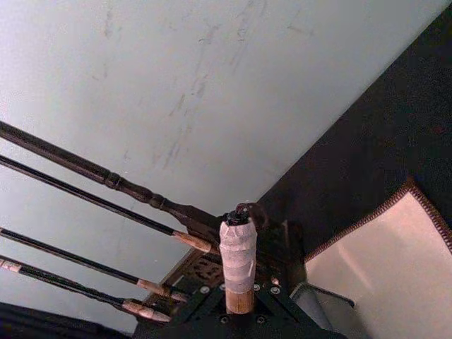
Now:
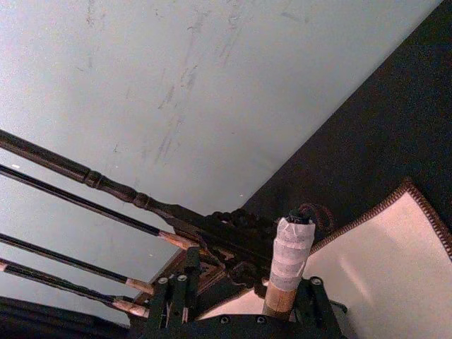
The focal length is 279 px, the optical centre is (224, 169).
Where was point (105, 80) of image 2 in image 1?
[119, 88]
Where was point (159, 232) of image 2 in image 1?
[173, 231]
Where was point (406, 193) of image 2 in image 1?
[408, 192]
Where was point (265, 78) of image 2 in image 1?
[272, 87]
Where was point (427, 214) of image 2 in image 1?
[428, 212]
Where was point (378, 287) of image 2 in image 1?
[383, 281]
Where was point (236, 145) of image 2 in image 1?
[243, 150]
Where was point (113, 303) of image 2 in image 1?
[122, 305]
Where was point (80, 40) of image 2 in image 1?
[97, 51]
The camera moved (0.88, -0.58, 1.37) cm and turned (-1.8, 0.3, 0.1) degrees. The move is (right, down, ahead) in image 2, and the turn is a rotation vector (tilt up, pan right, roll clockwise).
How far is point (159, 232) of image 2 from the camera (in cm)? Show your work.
Match in image 1: (173, 231)
Lens distortion: small
With the camera's turn undone = (173, 231) rotated by (1.8, -0.3, -0.1) degrees = (172, 222)
Shift in x = 172 - 159 = 13 px
Pixels from centre = 172 - 224 = -52 px
Depth = (focal length * move right - pixels from centre * move ahead) / shift = (279 * 0.88 - (-52) * 1.37) / 13 = (245.52 - (-71.24)) / 13 = 316.76 / 13 = 24.4 cm
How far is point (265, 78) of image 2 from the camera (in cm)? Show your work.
Match in image 1: (272, 87)
Lens distortion: small
With the camera's turn undone = (272, 87) rotated by (1.8, -0.3, -0.1) degrees = (271, 77)
Shift in x = 271 - 265 = 6 px, too small to triangulate
Estimated depth: about 32.0 cm
